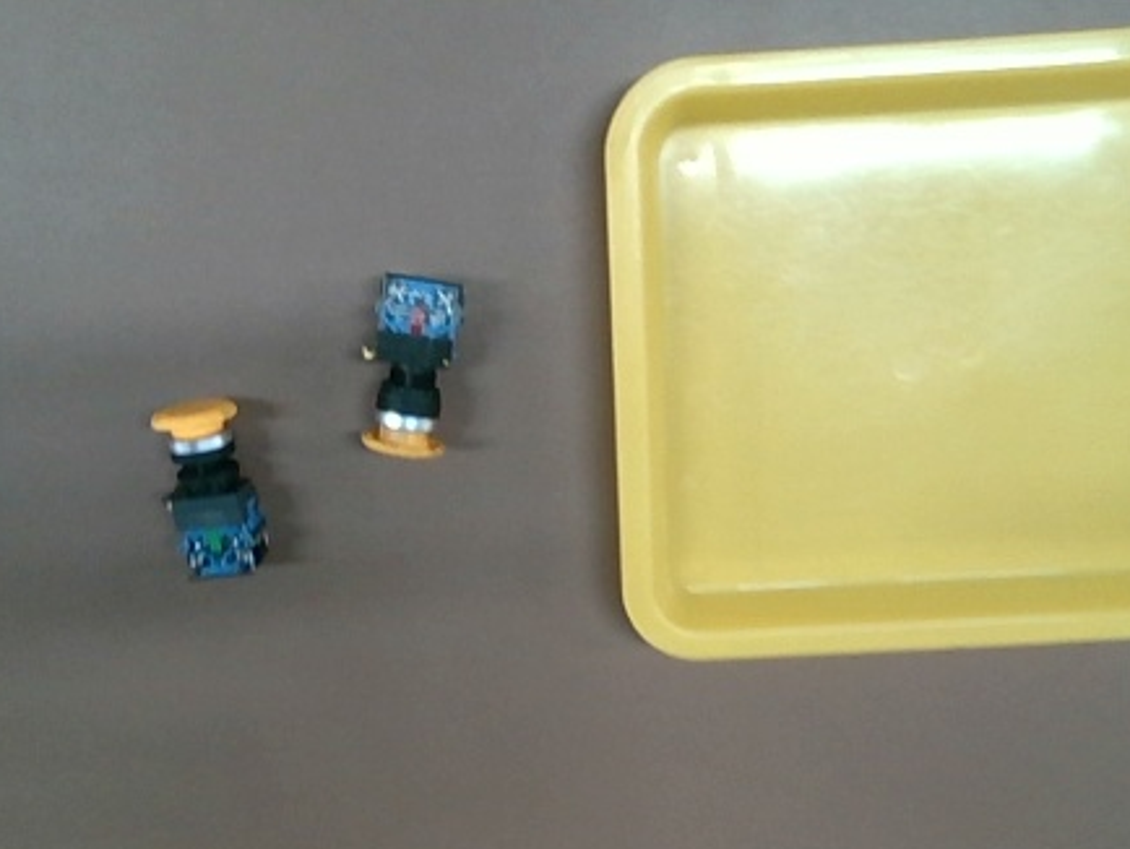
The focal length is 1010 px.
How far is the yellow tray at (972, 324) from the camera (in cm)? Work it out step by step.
Real span ~ 26.6 cm
Edge pixels: (977, 42), (1007, 645)
Apparent span = sqrt((1007 - 977)**2 + (645 - 42)**2) = 604 px
Distance = focal length * real span / apparent span = 1010 * 26.6 / 604 = 44.5 cm
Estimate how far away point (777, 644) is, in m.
0.48
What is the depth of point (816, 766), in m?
0.53
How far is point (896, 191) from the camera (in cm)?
44.1
